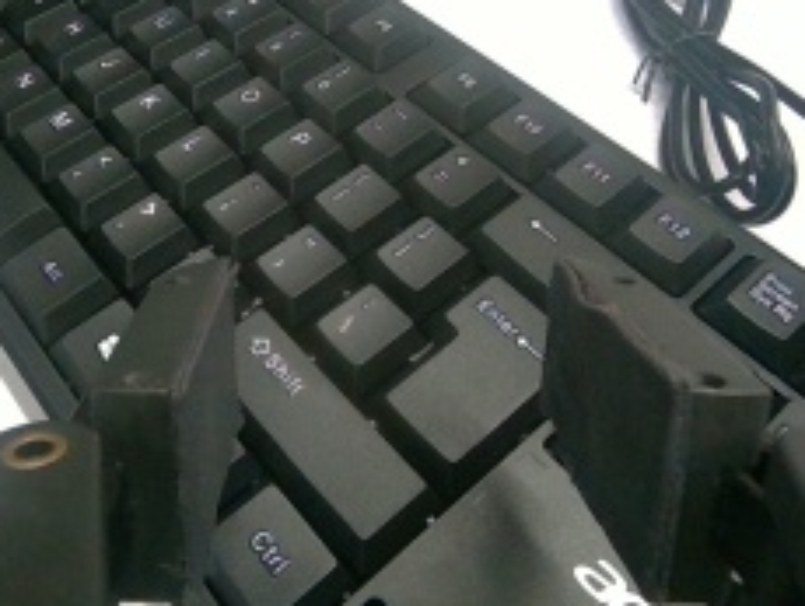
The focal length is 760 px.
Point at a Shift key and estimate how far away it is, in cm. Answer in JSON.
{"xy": [358, 492], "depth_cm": 12.4}
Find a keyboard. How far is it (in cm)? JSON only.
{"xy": [148, 96], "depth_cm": 17.9}
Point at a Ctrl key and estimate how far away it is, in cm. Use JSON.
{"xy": [278, 579], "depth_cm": 11.7}
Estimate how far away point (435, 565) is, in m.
0.119
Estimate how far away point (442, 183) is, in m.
0.158
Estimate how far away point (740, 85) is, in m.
0.183
